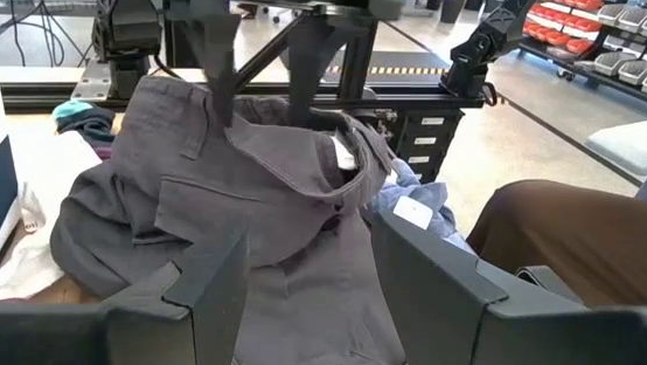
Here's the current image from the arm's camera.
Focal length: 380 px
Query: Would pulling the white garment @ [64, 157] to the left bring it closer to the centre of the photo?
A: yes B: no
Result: B
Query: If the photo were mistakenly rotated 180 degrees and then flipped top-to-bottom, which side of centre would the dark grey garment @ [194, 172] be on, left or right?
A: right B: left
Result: A
